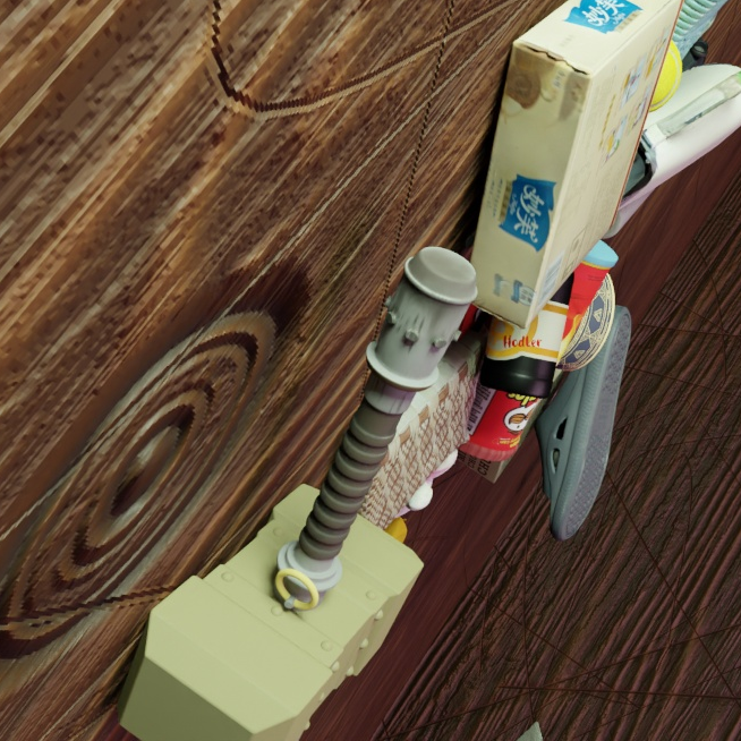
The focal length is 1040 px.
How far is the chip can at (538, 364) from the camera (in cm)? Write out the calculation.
Opposite edges: (617, 259), (460, 446)
Actual size parallel to the image plane ≈ 22.0 cm
Size in the image = √((617 − 460)² + (446 − 259)²) = 244 px
Depth = focal length × actual size ÷ size in the image = 1040 × 22.0 ÷ 244 = 93.8 cm
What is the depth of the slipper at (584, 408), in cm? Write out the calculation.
Opposite edges: (616, 307), (575, 534)
Actual size parallel to the image plane ≈ 25.3 cm
Size in the image = √((616 − 575)² + (534 − 307)²) = 231 px
Depth = focal length × actual size ÷ size in the image = 1040 × 25.3 ÷ 231 = 113.9 cm
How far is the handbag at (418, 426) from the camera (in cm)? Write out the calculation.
Opposite edges: (481, 337), (374, 524)
Actual size parallel to the image plane ≈ 17.2 cm
Size in the image = √((481 − 374)² + (524 − 337)²) = 215 px
Depth = focal length × actual size ÷ size in the image = 1040 × 17.2 ÷ 215 = 83.2 cm
